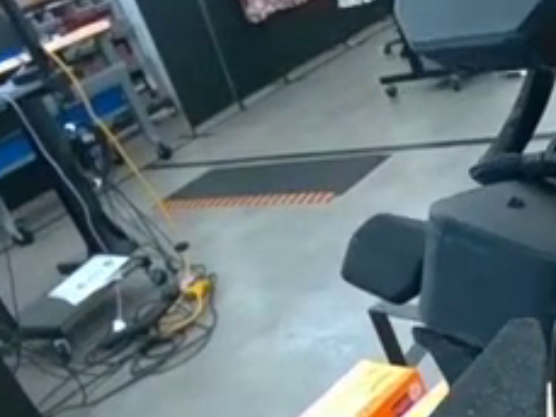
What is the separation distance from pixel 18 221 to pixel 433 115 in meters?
2.42

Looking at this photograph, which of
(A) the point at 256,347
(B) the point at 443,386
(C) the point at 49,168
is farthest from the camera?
(C) the point at 49,168

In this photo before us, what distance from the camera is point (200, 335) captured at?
301.4 centimetres

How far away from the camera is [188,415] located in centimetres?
253.9

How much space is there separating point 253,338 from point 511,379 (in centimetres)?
277.4

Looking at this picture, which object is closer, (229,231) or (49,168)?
(49,168)

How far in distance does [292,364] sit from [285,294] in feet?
1.70

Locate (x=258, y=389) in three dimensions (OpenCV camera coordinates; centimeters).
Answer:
(-4.9, 55.7, 250.2)

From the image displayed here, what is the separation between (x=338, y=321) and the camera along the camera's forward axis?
8.762 feet

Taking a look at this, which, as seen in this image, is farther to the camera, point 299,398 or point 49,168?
point 49,168

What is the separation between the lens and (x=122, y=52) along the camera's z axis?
5.66m

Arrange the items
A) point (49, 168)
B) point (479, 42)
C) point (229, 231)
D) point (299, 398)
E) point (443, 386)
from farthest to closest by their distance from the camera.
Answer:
point (229, 231) → point (49, 168) → point (299, 398) → point (443, 386) → point (479, 42)

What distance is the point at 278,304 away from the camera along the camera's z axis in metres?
2.98

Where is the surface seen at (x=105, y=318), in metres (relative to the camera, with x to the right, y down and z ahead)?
(-0.653, 0.439, 3.372)

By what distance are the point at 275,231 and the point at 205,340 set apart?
824 millimetres

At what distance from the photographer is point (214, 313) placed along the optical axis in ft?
10.30

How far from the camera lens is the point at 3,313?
11.278 feet

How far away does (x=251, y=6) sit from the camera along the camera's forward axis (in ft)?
19.16

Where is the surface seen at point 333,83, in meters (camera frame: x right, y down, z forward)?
(0.411, -0.889, 5.681)

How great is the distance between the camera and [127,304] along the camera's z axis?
338.4 cm

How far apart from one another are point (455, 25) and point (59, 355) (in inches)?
128.23

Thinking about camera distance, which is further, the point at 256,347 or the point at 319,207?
the point at 319,207

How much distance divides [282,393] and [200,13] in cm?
383.7
